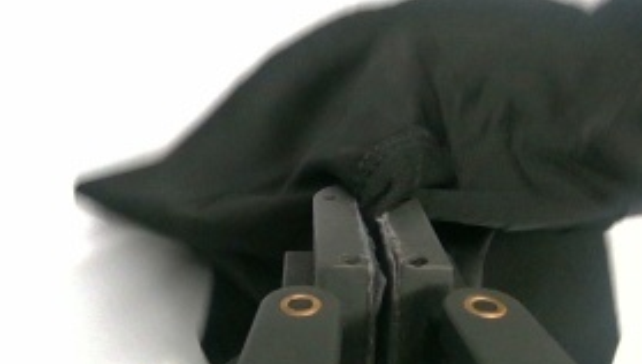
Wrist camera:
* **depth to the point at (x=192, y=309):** 0.183m.
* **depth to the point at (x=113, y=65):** 0.215m.
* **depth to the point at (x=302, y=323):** 0.067m.
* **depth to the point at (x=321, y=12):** 0.266m.
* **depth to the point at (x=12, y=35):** 0.204m.
